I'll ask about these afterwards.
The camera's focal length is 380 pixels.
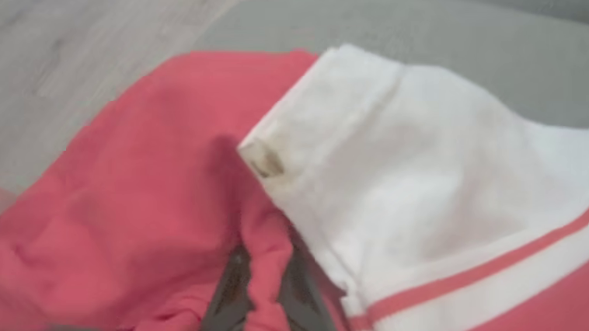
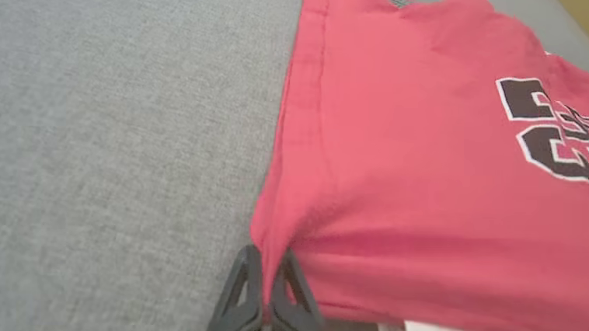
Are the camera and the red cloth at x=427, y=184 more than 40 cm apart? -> No
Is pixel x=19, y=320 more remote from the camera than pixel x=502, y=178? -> No
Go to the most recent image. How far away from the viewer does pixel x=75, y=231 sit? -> Around 11.4 cm
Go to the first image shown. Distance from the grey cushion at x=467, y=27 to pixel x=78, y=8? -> Around 89.4 cm
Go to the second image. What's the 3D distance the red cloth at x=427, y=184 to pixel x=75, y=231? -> Around 13.7 cm
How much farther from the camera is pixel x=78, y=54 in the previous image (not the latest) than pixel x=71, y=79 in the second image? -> 59.9 cm
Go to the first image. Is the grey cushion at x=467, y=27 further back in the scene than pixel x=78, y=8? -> No
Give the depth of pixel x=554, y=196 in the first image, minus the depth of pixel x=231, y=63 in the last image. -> -7.2 cm
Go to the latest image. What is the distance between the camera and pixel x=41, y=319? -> Around 9.5 cm
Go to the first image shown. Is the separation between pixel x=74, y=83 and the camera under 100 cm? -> Yes
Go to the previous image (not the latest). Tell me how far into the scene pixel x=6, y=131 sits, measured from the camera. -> Around 62.3 cm
